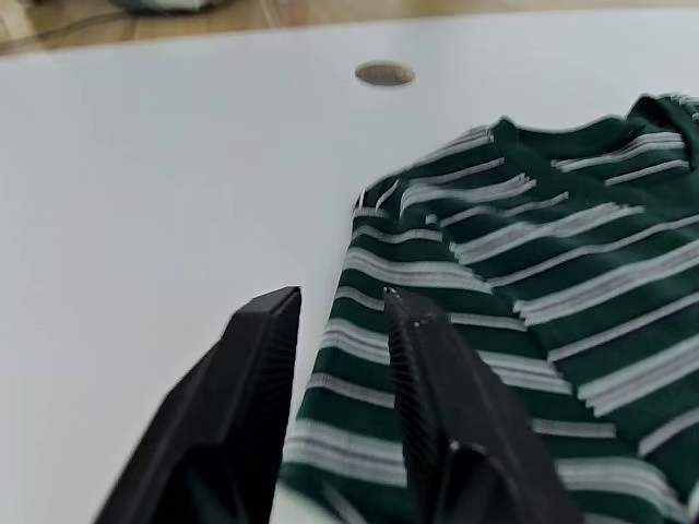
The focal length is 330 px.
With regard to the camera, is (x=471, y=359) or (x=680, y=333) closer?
(x=471, y=359)

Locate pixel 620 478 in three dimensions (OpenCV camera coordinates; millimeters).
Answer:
(82, 61, 100)

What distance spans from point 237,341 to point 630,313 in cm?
15.4

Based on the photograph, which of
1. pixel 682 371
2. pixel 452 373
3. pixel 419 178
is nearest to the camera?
pixel 452 373

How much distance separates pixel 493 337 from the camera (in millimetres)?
133

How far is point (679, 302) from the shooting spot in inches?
5.45

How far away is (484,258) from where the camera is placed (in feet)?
0.508

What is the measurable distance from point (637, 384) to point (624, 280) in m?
0.048

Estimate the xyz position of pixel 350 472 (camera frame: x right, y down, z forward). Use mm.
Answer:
(-1, 60, 104)

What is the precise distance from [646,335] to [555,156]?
118 mm

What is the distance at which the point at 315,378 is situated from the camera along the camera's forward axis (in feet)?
0.398

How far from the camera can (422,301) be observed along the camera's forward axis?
0.080 m

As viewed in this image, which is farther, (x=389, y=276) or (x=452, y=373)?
(x=389, y=276)

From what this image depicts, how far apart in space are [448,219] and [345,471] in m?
0.121

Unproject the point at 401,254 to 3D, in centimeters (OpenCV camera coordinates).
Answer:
(2.3, -1.2, 15.7)

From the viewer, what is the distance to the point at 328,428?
4.40 inches

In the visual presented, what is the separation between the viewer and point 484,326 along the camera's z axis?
0.444 ft

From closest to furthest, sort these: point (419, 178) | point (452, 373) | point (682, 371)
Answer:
point (452, 373) → point (682, 371) → point (419, 178)

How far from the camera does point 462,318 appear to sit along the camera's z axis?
0.453 ft

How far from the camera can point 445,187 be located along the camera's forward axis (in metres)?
0.183

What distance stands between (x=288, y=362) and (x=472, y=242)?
116 mm

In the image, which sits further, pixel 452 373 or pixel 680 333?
pixel 680 333

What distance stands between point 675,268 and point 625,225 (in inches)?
1.14
